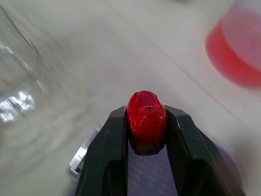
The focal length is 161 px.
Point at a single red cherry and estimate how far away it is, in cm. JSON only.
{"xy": [146, 114], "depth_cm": 7.3}
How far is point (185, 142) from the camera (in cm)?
6.2
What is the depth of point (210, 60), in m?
0.310
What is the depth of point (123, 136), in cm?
6.5
